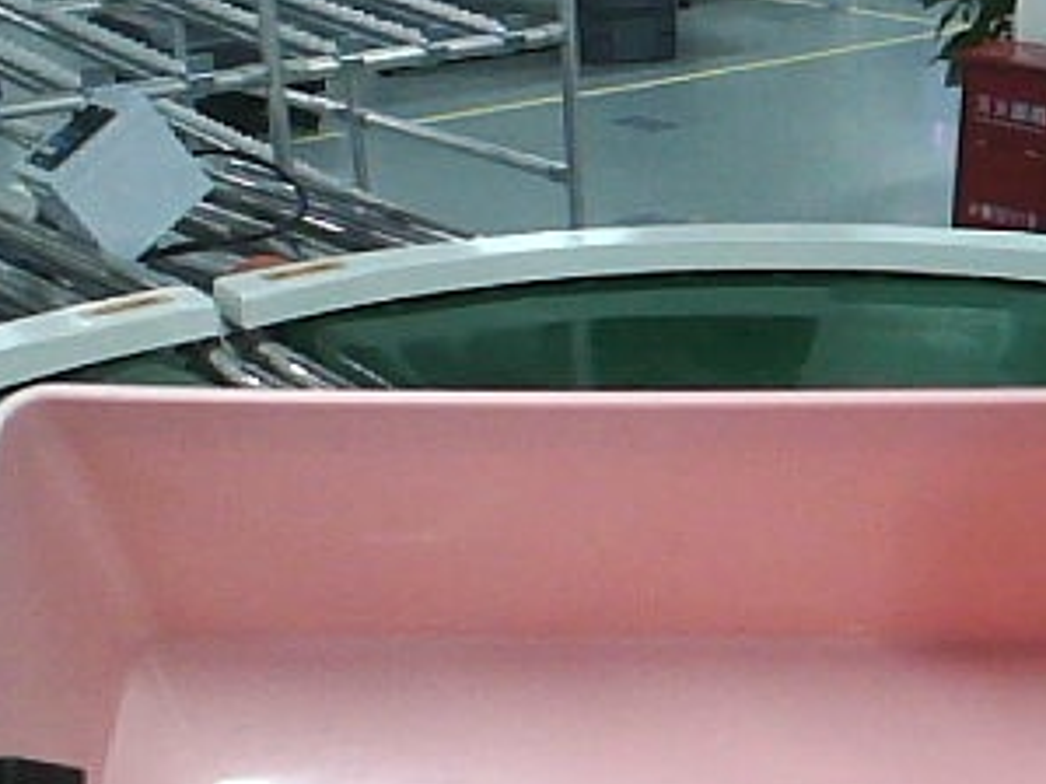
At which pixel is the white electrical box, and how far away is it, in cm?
(110, 166), 196.9 cm
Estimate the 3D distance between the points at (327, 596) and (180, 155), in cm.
170.9
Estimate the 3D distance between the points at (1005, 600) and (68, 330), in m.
1.262
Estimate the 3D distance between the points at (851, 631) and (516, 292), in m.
1.295
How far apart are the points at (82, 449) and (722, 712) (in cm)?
18.5
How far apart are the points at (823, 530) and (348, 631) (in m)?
0.142
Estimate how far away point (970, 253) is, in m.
1.744
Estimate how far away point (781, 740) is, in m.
0.492
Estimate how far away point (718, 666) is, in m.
0.506
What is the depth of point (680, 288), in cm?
174.9
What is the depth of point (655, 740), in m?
0.490
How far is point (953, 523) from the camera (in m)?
0.476
